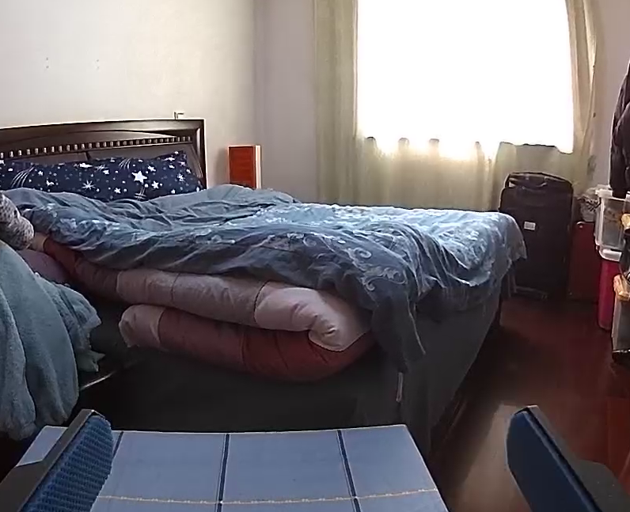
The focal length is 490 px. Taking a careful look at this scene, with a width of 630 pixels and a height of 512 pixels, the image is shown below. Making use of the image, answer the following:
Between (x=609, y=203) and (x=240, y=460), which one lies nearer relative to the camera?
(x=240, y=460)

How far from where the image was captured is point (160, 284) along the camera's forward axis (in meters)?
0.965

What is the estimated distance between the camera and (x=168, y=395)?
975 mm

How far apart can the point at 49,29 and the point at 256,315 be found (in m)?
2.291

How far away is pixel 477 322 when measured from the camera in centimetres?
160.1

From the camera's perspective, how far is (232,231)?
95.8 cm

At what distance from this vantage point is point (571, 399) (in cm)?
165.3

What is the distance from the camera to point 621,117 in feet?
4.594

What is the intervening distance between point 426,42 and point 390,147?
2.621 feet

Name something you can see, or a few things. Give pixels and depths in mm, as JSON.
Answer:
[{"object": "bed", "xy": [283, 253], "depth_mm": 852}]

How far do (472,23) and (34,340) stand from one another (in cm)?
312.9

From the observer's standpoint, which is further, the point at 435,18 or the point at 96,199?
the point at 435,18

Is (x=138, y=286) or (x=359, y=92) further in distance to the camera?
(x=359, y=92)

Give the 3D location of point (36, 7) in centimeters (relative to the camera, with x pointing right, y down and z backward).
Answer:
(-147.7, -134.7, -203.6)

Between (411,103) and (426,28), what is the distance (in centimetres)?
55.4

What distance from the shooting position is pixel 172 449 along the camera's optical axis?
635 millimetres

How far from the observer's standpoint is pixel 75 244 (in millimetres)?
1165

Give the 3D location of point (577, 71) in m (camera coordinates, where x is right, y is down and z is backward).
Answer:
(1.669, -1.186, -2.611)
